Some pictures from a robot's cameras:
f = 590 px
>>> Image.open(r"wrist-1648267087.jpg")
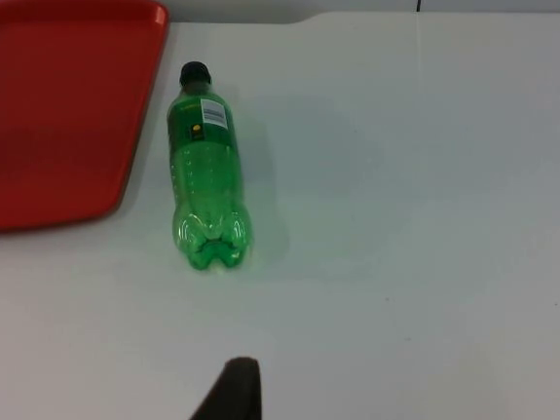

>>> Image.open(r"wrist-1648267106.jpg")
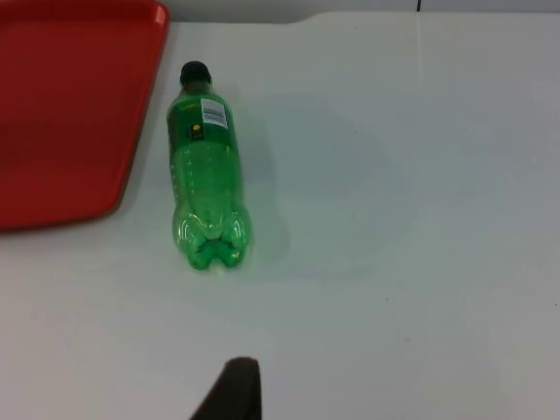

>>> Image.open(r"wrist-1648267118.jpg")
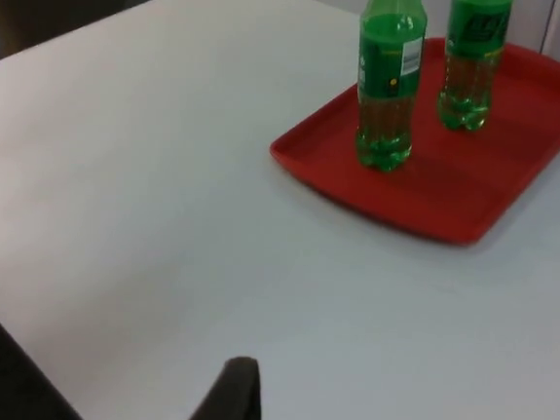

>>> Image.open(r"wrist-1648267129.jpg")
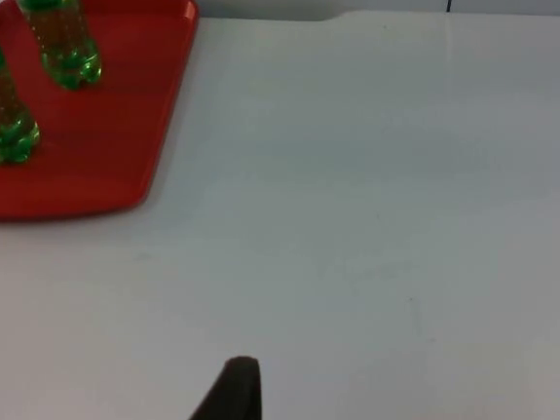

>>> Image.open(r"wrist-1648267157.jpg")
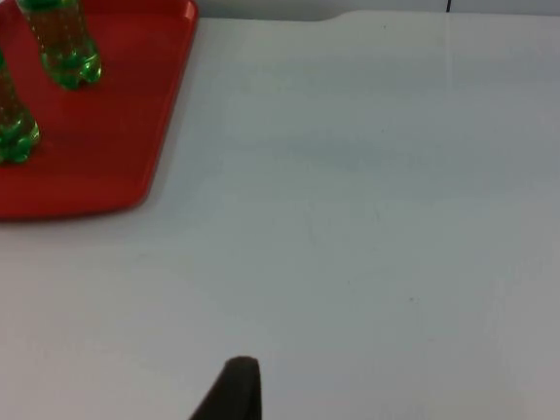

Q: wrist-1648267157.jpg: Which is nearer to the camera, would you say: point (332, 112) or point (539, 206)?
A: Of point (332, 112) and point (539, 206), the camera is closer to point (539, 206).
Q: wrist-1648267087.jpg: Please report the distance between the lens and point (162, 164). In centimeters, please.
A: Looking through the camera, point (162, 164) is about 56.9 centimeters away.
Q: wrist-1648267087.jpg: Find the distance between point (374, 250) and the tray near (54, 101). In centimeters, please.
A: A string stretched from point (374, 250) to the tray near (54, 101) would measure 37.9 centimeters.
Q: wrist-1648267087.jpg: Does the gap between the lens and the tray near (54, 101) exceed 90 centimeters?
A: No.
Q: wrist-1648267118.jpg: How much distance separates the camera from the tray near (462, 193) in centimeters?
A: In camera coordinates, the tray near (462, 193) has a depth of 61.2 centimeters.
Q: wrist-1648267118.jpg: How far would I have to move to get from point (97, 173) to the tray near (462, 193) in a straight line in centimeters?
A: Measured in 3D, the distance from point (97, 173) to the tray near (462, 193) is 40.3 centimeters.
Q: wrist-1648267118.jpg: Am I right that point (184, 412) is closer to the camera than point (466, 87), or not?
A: Yes.
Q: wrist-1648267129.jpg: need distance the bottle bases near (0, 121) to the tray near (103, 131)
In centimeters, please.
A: The tray near (103, 131) lies at a distance from the bottle bases near (0, 121) of about 9.3 centimeters.
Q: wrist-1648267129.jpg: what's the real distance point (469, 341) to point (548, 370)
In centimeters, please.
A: A straight line from point (469, 341) to point (548, 370) would be 5.5 centimeters long.
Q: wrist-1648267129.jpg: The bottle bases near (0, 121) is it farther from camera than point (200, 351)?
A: Yes.
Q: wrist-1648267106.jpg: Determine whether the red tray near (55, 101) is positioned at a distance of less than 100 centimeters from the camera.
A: Yes.
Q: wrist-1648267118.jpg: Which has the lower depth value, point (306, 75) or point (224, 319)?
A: Measured from the camera, the closer of point (306, 75) and point (224, 319) is point (224, 319).
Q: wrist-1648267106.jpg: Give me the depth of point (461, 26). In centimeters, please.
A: The distance from the camera to point (461, 26) comes out to 70.1 centimeters.
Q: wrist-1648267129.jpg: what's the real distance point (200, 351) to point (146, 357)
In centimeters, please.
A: A string stretched from point (200, 351) to point (146, 357) would measure 4.0 centimeters.
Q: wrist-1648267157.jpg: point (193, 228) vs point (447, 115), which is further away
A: Looking at point (193, 228) and point (447, 115), the one further back is point (447, 115).
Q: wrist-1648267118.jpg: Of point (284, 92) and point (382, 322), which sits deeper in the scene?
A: Of point (284, 92) and point (382, 322), the camera is farther from point (284, 92).
